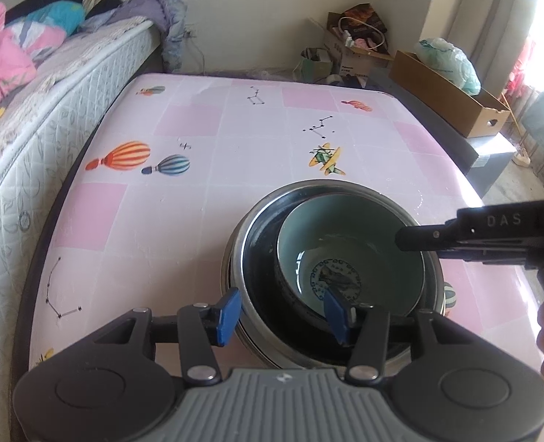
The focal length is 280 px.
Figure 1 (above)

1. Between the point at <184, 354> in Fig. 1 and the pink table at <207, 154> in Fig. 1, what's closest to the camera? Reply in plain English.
Should be the point at <184, 354> in Fig. 1.
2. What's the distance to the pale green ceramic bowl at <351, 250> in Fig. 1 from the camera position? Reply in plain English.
It's 22.9 centimetres away.
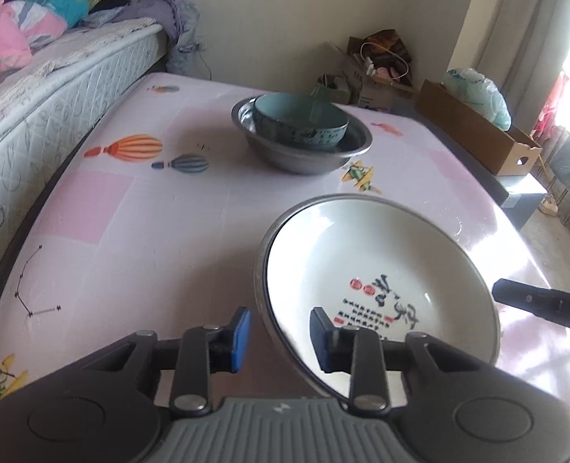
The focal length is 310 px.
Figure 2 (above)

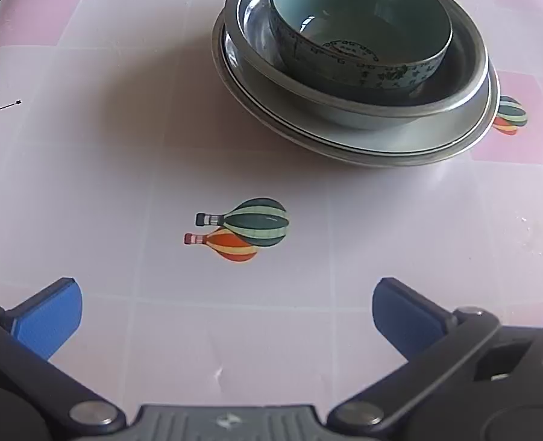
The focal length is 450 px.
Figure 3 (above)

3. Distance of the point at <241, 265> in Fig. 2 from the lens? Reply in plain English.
Somewhere near 23.8 centimetres.
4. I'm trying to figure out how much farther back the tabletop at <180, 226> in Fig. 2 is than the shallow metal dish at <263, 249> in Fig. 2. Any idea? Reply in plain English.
It's 5.1 centimetres farther away.
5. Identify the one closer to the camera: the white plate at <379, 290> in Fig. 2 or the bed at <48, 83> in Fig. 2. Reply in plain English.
the white plate
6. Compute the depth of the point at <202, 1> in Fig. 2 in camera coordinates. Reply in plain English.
Roughly 130.8 centimetres.
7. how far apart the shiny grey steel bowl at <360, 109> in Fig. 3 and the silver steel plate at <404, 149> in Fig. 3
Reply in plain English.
Around 3.7 centimetres.
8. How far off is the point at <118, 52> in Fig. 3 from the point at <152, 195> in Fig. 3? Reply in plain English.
~13.6 centimetres
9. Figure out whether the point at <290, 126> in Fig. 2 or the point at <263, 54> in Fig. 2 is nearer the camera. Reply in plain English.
The point at <290, 126> in Fig. 2, by the look of it.
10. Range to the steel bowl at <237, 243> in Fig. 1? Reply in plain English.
The steel bowl at <237, 243> in Fig. 1 sits about 19.3 centimetres away.
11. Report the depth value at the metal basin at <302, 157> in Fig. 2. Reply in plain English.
It's roughly 30.1 centimetres from the lens.
